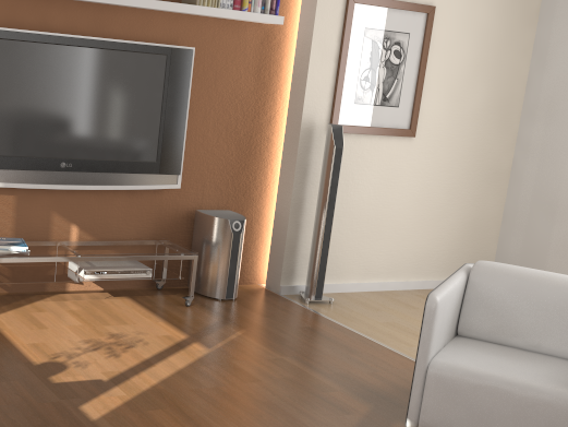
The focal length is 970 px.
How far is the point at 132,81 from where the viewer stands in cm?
579

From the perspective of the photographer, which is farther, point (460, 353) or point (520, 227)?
point (520, 227)

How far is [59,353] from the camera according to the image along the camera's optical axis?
474 centimetres

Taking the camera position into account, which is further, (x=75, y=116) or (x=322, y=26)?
(x=322, y=26)

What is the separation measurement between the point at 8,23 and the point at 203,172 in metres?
1.60

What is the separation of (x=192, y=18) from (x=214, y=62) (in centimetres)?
32

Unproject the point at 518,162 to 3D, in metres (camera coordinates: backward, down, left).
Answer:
(-7.47, -0.38, -1.73)

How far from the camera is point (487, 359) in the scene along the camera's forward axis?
169 inches

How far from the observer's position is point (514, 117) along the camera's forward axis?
7424mm

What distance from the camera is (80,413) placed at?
13.2 feet

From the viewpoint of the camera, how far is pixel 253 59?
6.35 metres

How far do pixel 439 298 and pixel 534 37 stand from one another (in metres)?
3.77

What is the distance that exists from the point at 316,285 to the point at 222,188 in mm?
890

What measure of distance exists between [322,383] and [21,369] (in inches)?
58.5

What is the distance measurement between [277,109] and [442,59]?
125 cm

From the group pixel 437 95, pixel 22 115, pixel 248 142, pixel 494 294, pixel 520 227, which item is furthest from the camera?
pixel 520 227

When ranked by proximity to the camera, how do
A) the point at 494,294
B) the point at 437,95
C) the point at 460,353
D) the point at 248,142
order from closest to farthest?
1. the point at 460,353
2. the point at 494,294
3. the point at 248,142
4. the point at 437,95

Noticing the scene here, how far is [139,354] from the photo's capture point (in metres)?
4.90

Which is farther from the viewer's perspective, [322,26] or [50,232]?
[322,26]

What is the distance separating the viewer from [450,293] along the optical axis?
4.38 metres

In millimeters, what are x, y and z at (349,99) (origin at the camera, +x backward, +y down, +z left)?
(-6526, -746, -425)

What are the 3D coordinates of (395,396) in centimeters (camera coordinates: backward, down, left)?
(-480, 90, -54)

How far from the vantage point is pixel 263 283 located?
22.2 ft
